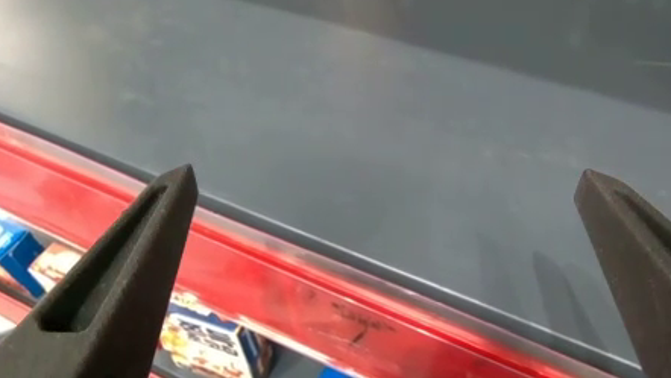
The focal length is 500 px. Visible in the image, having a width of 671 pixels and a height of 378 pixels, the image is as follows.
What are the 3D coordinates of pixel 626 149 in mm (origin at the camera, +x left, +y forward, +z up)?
(-140, 233, 19)

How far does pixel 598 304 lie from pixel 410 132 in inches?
4.41

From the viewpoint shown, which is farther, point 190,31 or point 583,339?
point 190,31

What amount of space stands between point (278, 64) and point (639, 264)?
22.4 centimetres

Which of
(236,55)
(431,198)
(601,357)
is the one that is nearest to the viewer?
(601,357)

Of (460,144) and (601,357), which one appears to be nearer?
(601,357)

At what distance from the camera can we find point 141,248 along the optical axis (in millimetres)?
95

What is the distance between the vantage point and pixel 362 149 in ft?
0.77

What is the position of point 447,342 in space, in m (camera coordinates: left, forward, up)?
(-0.040, 0.174, -0.054)

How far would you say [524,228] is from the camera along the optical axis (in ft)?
0.66

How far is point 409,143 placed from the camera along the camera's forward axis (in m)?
0.24

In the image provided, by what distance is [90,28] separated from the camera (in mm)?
307

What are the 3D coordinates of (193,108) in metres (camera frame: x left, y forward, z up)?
(0.072, 0.255, 0.041)

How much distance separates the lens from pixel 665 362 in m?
0.09

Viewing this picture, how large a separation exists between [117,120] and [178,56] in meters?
0.06

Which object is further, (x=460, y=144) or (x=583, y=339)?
(x=460, y=144)

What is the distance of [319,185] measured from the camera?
0.714 ft

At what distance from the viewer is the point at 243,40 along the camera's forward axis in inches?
11.71

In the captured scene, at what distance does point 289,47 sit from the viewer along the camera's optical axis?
0.956 ft

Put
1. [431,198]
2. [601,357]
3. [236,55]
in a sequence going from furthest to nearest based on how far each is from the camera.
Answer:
[236,55] → [431,198] → [601,357]

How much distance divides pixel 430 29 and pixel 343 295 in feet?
0.62

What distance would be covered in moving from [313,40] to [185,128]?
0.10m

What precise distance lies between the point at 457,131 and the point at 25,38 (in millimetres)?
257
